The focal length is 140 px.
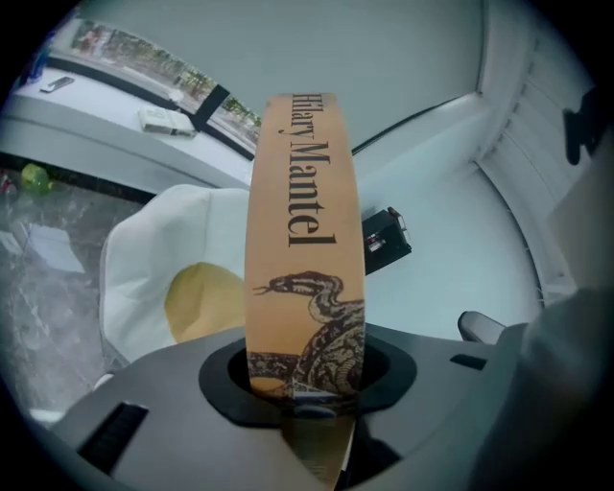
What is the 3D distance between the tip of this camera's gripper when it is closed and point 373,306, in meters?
2.01

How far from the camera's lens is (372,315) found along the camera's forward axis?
1757mm

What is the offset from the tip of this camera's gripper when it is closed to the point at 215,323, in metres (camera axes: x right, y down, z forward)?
(-0.309, 0.198, 0.287)

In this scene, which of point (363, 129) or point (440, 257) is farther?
point (440, 257)

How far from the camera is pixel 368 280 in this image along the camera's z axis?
1.81 meters

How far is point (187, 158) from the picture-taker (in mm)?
432

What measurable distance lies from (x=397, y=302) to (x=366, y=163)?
165.4 centimetres

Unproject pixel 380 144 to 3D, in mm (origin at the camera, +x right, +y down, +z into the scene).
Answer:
(555, -782, 887)

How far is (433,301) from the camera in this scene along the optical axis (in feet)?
4.53

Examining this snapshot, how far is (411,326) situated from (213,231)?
2242mm

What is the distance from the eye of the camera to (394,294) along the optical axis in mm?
1636

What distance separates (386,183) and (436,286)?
1384 millimetres

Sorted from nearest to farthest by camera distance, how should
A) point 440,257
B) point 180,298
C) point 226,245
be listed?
point 180,298
point 226,245
point 440,257

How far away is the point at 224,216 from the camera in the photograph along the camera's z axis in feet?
1.64

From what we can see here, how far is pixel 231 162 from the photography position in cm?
63.4

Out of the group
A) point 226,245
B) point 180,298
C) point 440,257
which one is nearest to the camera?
point 180,298

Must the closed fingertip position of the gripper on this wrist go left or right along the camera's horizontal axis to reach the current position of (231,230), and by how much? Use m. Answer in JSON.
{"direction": "left", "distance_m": 0.306}

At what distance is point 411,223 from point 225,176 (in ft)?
6.43

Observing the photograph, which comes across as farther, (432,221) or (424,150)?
(432,221)

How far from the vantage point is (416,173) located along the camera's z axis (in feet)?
3.50

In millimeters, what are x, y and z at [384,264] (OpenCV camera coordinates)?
(818, 177, 1418)

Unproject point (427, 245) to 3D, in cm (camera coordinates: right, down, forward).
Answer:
(147.4, -3.1, 147.0)

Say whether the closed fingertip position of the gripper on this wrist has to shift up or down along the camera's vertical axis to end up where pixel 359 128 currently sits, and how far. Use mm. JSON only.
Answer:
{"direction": "up", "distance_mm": 881}

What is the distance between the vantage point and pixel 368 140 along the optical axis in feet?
2.98

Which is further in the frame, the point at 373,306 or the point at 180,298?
the point at 373,306

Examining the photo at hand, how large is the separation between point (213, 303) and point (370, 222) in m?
1.48

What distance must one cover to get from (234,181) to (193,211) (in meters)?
0.34
